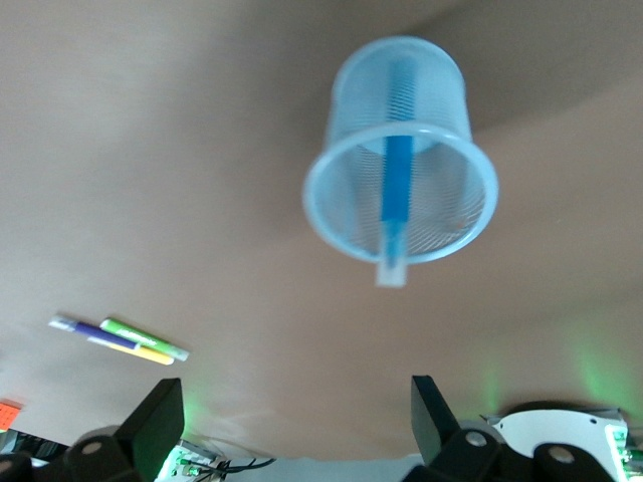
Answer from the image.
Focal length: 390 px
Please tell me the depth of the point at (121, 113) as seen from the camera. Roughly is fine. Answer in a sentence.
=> Along the camera's viewing axis, the point at (121, 113) is 290 mm out.
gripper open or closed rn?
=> It's open.
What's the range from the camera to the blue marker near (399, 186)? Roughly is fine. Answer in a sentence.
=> The blue marker near (399, 186) appears at a camera distance of 215 mm.
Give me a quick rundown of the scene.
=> A pale blue mesh cup with a bright blue stick-like item in it sits on a plain light surface, with a few colourful pens in a group off to the left. Black gripper parts show at the bottom left and bottom right, with some green light around them. Part of an orange object is visible at the left edge.
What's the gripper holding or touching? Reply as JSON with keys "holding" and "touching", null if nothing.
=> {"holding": null, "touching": null}
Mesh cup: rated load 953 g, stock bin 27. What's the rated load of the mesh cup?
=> The mesh cup's rated load is 953 g.
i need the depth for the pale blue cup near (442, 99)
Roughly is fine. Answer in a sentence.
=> The depth at the pale blue cup near (442, 99) is 180 mm.
